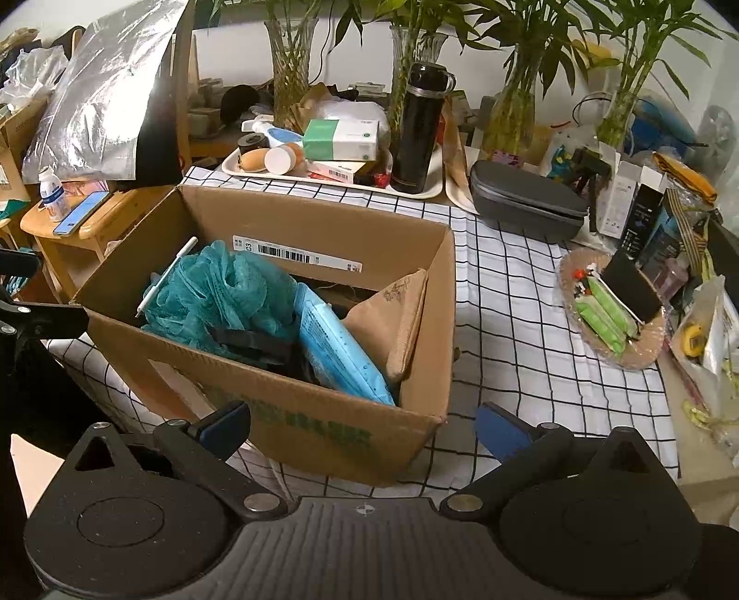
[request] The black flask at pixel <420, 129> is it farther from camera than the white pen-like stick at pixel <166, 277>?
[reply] Yep
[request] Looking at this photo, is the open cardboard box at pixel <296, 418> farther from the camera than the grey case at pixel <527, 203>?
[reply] Nope
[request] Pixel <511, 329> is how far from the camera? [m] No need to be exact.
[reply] Approximately 0.42 meters
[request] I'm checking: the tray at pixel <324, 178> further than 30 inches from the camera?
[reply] Nope
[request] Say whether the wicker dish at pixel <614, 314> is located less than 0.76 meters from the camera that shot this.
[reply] Yep
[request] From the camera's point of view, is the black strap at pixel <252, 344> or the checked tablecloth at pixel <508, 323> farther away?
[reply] The checked tablecloth
